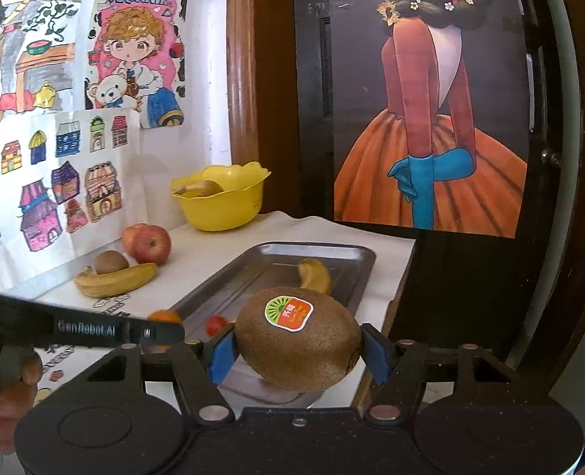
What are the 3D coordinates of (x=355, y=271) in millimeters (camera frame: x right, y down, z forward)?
(88, 47, 398)

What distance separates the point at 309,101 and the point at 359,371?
2.523 feet

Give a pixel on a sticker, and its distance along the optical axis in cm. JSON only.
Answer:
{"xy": [289, 314], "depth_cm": 11.7}

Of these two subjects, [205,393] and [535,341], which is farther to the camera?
[535,341]

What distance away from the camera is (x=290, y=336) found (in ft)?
0.365

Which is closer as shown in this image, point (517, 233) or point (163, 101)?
point (163, 101)

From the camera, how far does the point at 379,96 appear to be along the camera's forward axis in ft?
2.413

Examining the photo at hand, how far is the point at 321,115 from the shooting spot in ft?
2.641

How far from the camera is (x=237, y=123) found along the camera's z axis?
66.2 cm

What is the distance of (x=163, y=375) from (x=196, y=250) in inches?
18.11

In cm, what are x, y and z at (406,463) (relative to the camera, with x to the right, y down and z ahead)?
(2.0, 4.0, 3.7)

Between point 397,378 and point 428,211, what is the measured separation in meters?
0.840

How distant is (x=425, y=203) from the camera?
2.636ft

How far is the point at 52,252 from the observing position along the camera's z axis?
37.6 centimetres

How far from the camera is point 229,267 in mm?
422

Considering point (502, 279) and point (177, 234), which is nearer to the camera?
point (177, 234)

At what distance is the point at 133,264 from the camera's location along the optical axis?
1.559 feet

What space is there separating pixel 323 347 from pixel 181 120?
66.2 centimetres
